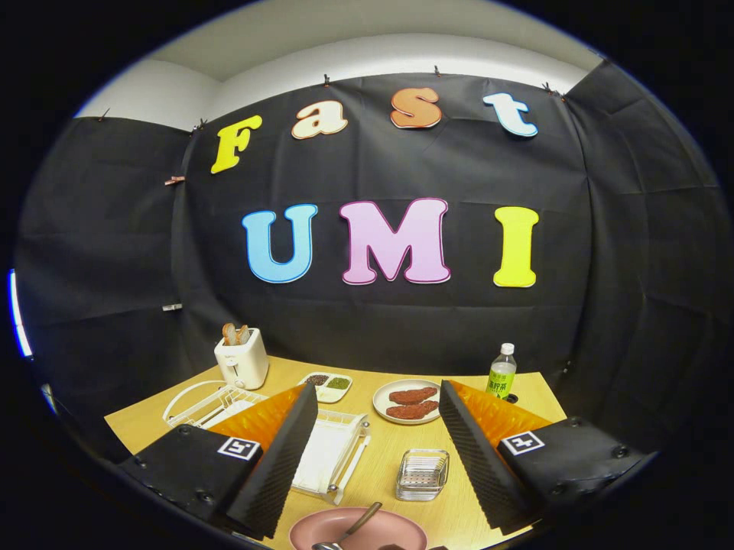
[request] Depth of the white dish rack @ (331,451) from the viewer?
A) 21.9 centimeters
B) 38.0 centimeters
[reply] B
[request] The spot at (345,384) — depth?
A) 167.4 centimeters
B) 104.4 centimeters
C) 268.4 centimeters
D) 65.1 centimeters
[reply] D
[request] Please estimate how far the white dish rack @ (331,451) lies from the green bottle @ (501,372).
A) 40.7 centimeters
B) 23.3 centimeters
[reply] A
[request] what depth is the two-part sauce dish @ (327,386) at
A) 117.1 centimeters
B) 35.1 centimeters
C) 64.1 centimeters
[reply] C
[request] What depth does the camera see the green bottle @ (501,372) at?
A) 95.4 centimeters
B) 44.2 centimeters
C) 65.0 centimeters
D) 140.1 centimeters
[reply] B
